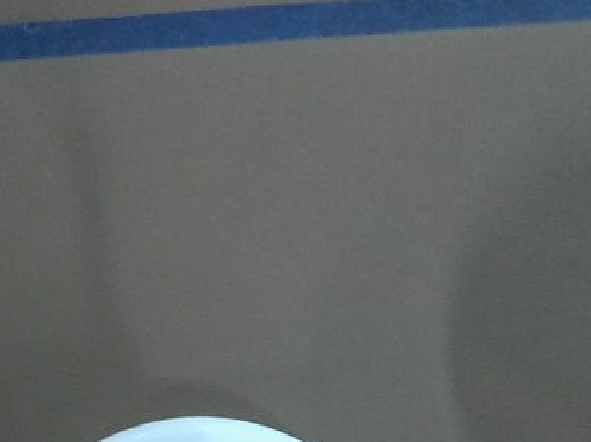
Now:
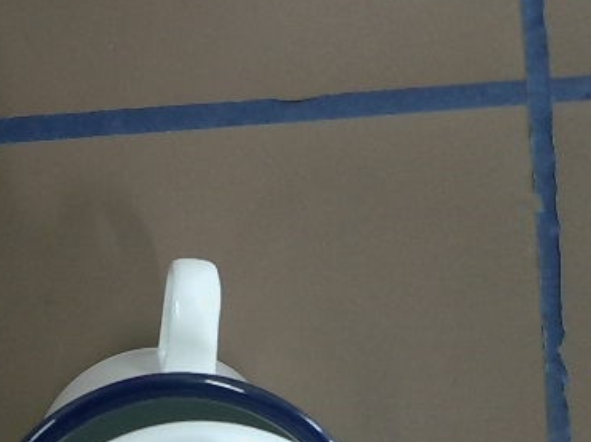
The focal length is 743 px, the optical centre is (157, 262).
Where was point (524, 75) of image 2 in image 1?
out of view
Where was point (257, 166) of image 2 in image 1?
out of view
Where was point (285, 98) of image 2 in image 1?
out of view
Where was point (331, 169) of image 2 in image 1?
out of view
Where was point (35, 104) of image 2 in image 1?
out of view
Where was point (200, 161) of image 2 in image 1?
out of view
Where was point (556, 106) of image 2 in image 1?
out of view
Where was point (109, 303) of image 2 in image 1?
out of view
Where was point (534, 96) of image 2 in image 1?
out of view
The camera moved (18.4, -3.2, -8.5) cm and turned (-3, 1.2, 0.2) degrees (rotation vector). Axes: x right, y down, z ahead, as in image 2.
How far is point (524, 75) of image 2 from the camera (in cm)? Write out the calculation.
In image 1: out of view, so can't triangulate
Depth ≈ 28.6 cm
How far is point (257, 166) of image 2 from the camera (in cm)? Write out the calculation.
In image 1: out of view, so can't triangulate
Depth ≈ 28.4 cm
